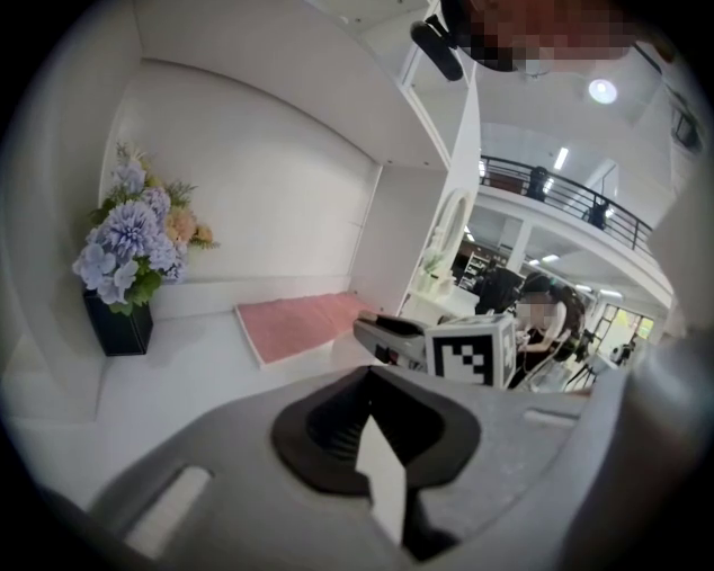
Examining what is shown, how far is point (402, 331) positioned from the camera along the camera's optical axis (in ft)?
0.726

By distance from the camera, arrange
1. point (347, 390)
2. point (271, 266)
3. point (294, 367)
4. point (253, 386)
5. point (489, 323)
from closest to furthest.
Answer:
point (347, 390)
point (489, 323)
point (253, 386)
point (294, 367)
point (271, 266)

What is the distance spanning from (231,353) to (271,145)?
1.488 feet

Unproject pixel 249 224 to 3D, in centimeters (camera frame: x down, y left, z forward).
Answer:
(-14.2, 25.2, 34.7)

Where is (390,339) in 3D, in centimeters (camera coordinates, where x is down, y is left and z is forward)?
(6.3, -3.8, 19.0)

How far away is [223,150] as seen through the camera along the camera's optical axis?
233 millimetres

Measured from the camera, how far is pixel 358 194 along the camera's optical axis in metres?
0.544

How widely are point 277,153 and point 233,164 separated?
0.104 m

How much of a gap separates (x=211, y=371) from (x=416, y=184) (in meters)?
0.680

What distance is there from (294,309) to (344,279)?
0.811ft

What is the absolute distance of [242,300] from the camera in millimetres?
389

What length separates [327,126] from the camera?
0.355 meters

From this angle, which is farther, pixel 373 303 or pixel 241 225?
pixel 373 303

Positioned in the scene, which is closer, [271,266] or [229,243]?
[229,243]

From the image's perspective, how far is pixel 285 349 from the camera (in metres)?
0.340

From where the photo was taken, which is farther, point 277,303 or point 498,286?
point 498,286

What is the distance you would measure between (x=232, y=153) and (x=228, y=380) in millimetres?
437

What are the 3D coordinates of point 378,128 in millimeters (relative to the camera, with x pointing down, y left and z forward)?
(-365, -49, 309)

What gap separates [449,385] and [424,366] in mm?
96

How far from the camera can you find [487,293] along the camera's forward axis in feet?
6.487

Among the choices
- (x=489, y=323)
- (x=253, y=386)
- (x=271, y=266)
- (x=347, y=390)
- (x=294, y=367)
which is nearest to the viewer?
(x=347, y=390)

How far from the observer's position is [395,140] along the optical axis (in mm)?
338

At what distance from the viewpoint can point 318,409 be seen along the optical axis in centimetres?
6.1
